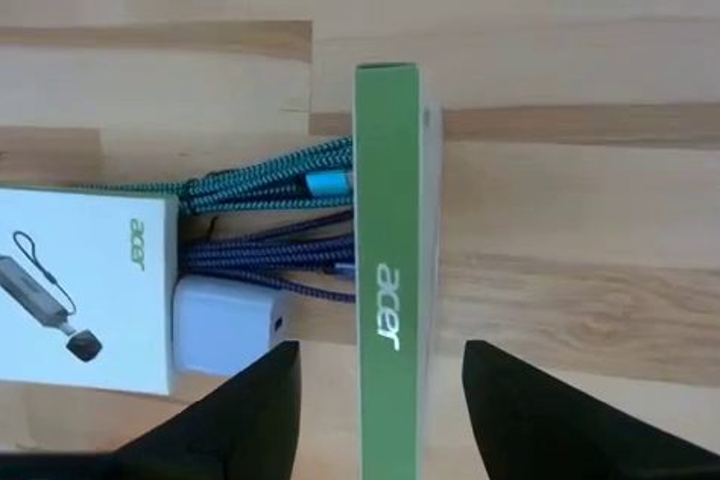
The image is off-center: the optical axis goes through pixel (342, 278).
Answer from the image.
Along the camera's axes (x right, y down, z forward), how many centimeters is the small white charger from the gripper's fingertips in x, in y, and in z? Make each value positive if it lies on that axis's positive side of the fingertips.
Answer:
[-6.3, 0.1, 10.1]
